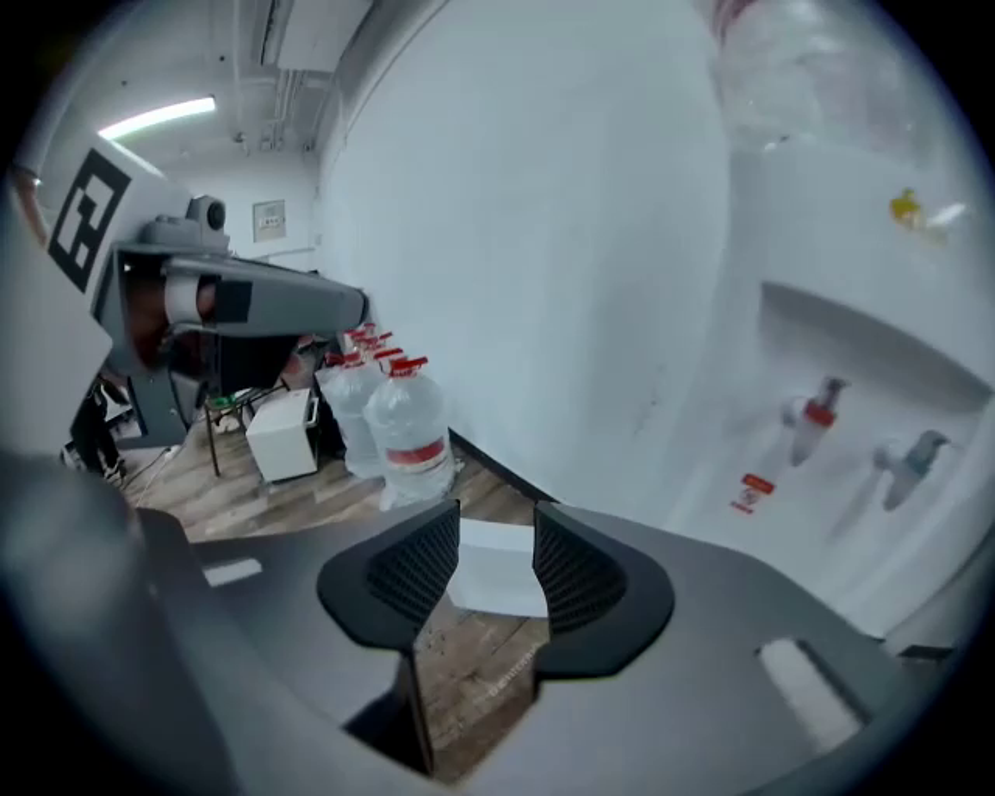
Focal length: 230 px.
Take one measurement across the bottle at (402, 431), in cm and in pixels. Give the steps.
Actual size ≈ 23.0 cm
Opposite edges: (373, 437), (445, 423)
Size in the image = √((445 - 373)² + (437 - 423)²) = 73 px
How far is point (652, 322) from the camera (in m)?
0.383
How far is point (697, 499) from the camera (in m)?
0.396
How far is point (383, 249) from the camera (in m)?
1.074
